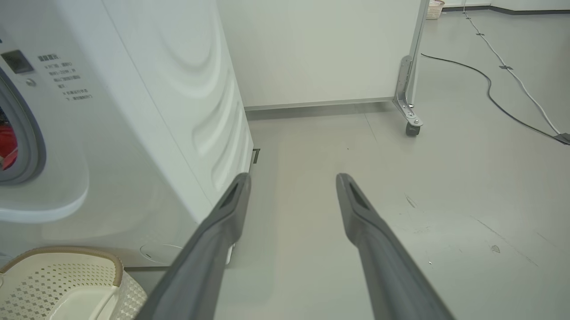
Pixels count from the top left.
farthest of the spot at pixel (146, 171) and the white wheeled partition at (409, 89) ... white wheeled partition at (409, 89)
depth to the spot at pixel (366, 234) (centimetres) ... 7.8
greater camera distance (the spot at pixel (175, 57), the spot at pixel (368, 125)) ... spot at pixel (368, 125)
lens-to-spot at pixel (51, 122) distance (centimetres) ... 25.1
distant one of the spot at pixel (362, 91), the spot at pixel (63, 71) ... spot at pixel (362, 91)
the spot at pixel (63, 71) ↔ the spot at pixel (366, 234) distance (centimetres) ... 28.3
